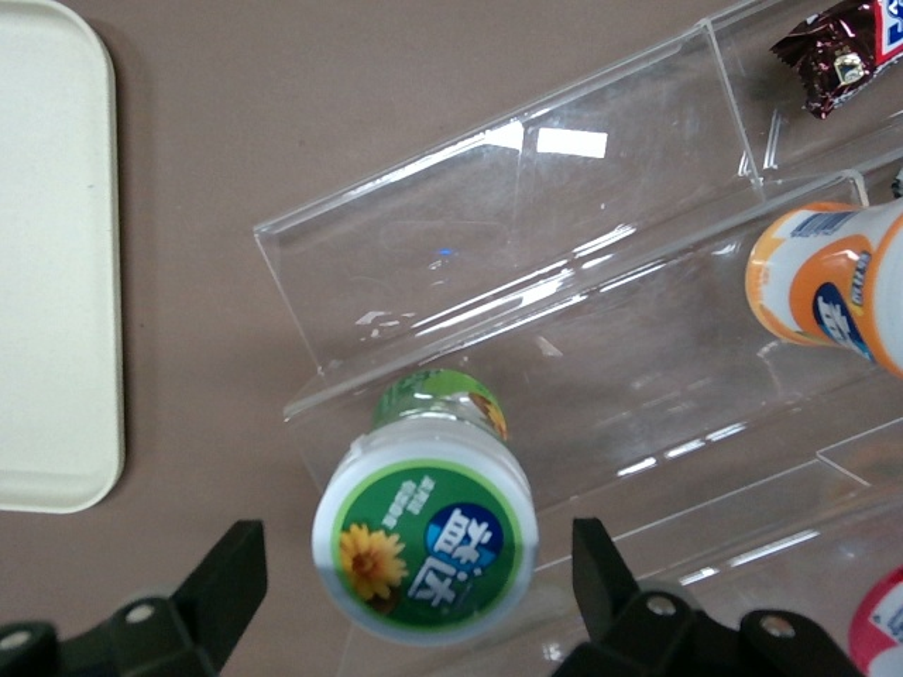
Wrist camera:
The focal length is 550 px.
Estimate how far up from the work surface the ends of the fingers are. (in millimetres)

142 mm

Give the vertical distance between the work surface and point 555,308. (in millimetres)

0 mm

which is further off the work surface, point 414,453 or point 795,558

point 414,453

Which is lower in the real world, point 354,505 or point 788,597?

point 788,597

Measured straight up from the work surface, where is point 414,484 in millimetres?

168 mm

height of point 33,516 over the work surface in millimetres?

0 mm

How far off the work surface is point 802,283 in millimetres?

116 mm

